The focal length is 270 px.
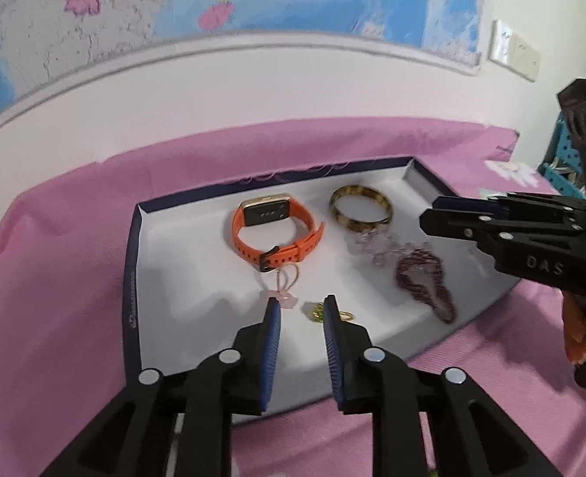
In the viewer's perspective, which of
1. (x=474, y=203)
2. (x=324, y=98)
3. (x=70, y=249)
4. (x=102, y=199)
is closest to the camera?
(x=474, y=203)

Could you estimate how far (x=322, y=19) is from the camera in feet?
0.742

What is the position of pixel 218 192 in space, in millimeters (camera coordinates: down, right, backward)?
(-41, -67, -231)

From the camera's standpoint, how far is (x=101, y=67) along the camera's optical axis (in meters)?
0.181

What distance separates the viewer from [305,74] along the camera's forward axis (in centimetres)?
27.3

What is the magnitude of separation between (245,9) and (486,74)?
0.437 m

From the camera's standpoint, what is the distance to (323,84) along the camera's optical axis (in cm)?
28.8

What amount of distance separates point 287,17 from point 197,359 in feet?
1.061

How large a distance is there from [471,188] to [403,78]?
0.181m

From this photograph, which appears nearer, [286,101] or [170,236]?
[170,236]

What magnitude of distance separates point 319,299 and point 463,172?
0.288 meters

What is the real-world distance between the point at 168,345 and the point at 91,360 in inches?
2.62

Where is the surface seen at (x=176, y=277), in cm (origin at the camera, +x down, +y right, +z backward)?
(2.9, -8.9, -19.0)

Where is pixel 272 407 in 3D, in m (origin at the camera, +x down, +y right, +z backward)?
(0.096, -0.012, -0.131)

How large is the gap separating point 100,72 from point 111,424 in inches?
11.91

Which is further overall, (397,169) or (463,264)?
(397,169)

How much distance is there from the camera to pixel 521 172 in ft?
1.196

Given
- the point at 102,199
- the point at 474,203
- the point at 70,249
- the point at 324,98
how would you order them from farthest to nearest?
the point at 324,98 > the point at 102,199 > the point at 70,249 > the point at 474,203

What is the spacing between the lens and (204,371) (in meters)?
0.069

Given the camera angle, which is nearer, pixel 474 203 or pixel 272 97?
pixel 474 203

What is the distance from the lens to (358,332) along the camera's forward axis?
0.093 metres

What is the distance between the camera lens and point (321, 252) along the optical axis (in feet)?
0.704

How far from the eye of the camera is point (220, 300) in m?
0.180
